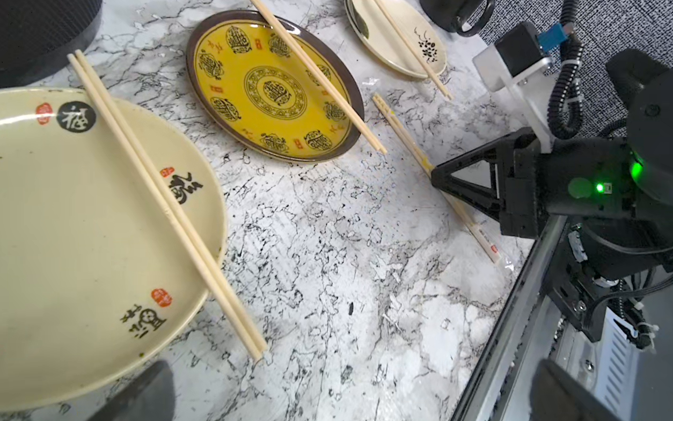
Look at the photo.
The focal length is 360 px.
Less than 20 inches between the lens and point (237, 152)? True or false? true
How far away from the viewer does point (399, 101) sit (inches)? 14.9 inches from the camera.
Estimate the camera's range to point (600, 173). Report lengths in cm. It's about 22.6 centimeters away.
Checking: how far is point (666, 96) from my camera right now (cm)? Looks like 16.6 centimeters.
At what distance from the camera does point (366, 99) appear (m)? 0.354 meters from the camera.
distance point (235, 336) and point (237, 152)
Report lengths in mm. roughly 115 millimeters
